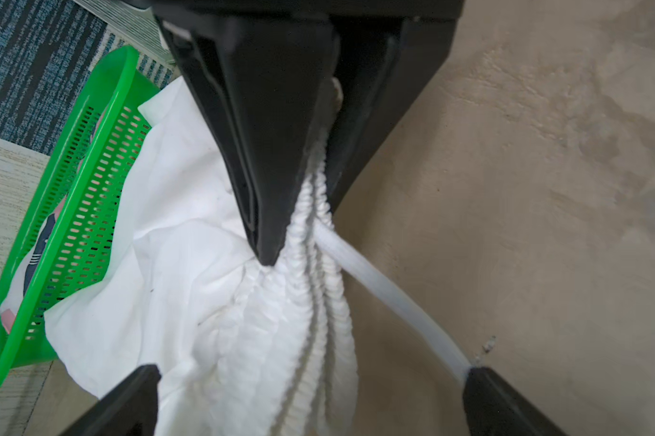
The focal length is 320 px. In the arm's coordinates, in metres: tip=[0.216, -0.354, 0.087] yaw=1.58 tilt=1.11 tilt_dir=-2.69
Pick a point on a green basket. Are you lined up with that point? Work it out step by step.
Green basket: at (72, 264)
Going straight down, the gripper lands at: (429, 380)
Gap right in the image ≈ -0.329 m
Gap up in the image ≈ 0.099 m
Image right, in the arm's axes = (cos(yaw), sin(yaw)) = (cos(1.58), sin(1.58)) = (-0.009, 1.000)
Image up, in the arm's axes = (-sin(yaw), cos(yaw)) = (-1.000, -0.009)
Move = gap right × image right + gap up × image up = -0.329 × (-0.009, 1.000) + 0.099 × (-1.000, -0.009) = (-0.096, -0.330) m
Goal = tip + move = (0.216, -0.354) + (-0.096, -0.330) = (0.120, -0.684) m
Length of the move = √((-0.096)² + (-0.330)²) = 0.344 m
Lined up (within 0.02 m)? 0.344 ≥ 0.02, so no
